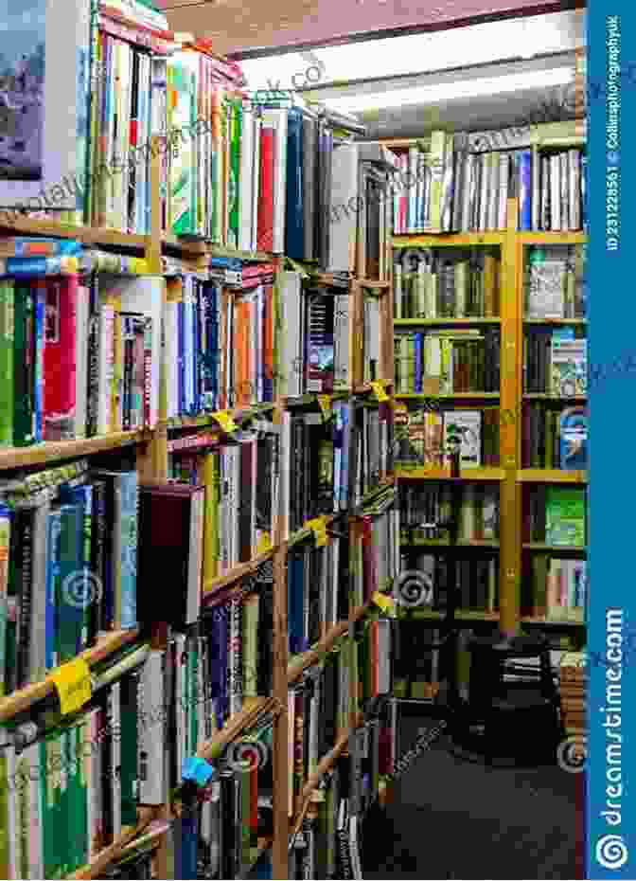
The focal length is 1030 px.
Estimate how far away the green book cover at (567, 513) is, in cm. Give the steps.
Endpoints: (565, 487), (565, 547)
Physical size ≈ 27.6 cm
Size in pixels = 547 − 487 = 60 px
Distance = focal length × physical size ÷ size in pixels = 1030 × 27.6 ÷ 60 = 473.8 cm
